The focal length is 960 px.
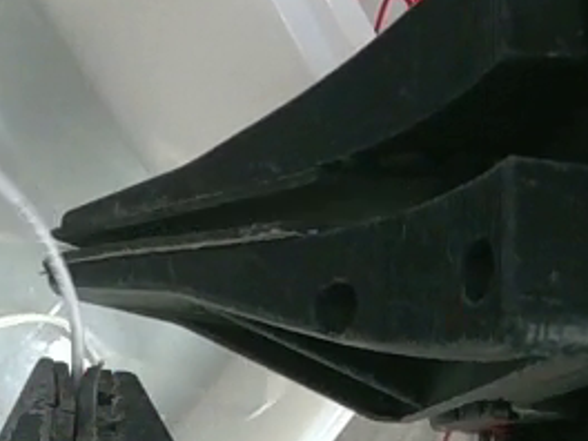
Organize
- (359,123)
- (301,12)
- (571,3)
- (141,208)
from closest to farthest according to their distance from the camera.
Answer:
(571,3)
(359,123)
(141,208)
(301,12)

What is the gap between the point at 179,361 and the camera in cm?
28.4

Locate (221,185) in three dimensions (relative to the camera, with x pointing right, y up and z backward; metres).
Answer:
(-0.013, 0.006, -0.168)

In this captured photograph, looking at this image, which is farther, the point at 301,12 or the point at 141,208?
the point at 301,12

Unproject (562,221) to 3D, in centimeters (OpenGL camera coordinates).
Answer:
(3.0, 0.0, -11.9)

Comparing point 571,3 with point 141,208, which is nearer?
point 571,3

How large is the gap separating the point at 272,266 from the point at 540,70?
0.167 ft

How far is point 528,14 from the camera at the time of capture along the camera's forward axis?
0.126m

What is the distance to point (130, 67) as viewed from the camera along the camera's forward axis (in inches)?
9.33

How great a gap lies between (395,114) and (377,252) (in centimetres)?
2.0

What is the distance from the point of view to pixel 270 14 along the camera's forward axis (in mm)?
202

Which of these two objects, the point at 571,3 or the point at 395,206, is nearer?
the point at 571,3

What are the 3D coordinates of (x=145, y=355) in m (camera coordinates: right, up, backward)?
(-0.043, -0.039, -0.276)

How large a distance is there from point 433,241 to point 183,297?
2.16 inches

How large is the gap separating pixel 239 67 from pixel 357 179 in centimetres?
6.6

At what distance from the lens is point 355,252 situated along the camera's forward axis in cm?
14.6

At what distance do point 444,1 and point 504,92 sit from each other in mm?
16

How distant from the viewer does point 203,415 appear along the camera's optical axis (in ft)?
0.926

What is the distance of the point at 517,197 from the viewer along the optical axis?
11.9 cm

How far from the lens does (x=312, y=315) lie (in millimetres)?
149

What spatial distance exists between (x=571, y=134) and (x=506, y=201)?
2.2 centimetres

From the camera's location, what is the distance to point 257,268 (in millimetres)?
158

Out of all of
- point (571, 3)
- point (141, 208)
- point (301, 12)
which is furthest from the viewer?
point (301, 12)
